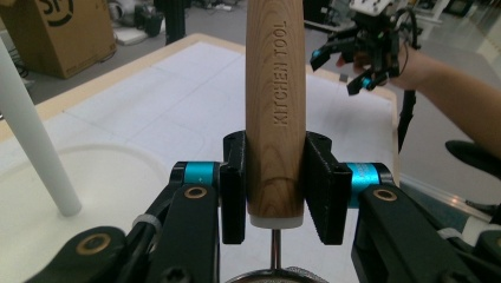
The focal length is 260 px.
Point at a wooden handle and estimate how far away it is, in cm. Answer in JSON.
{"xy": [275, 73], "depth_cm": 9.4}
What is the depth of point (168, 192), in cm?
7.8
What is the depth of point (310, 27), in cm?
323.2
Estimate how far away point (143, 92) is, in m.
0.470
